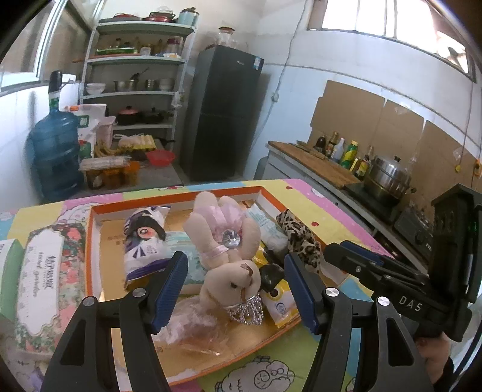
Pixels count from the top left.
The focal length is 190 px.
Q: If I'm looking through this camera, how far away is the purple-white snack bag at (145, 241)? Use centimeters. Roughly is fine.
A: 16 centimeters
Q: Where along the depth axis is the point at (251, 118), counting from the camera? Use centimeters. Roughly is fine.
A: 192 centimeters
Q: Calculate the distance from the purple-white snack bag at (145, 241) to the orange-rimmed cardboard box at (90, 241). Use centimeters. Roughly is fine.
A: 8 centimeters
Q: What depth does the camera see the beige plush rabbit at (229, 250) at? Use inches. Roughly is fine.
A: 6 inches
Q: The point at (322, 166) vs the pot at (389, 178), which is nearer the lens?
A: The pot at (389, 178)
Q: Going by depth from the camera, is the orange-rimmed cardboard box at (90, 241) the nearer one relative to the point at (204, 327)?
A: No
